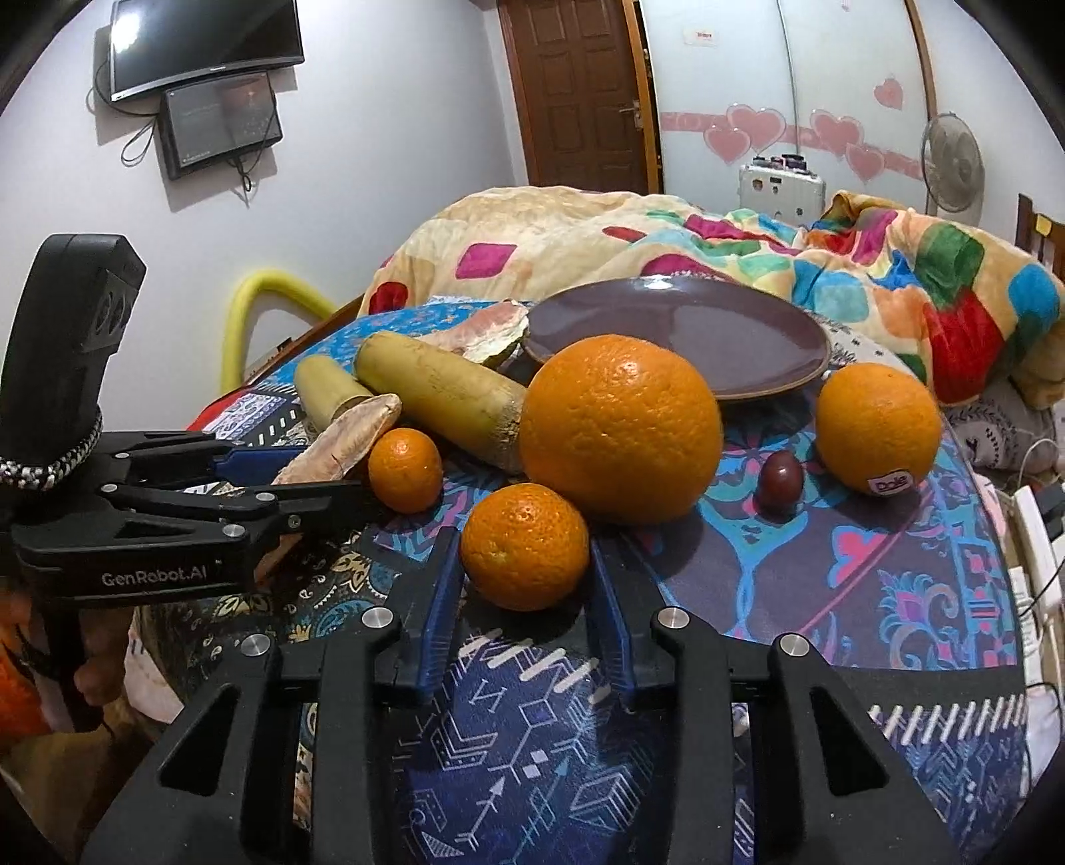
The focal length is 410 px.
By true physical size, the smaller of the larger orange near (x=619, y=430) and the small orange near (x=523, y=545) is the small orange.
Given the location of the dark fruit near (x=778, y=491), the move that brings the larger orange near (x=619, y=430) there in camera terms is 7 cm right, 2 cm down and 2 cm forward.
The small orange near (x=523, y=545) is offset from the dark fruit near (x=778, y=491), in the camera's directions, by 9 cm left, 1 cm down and 3 cm back.
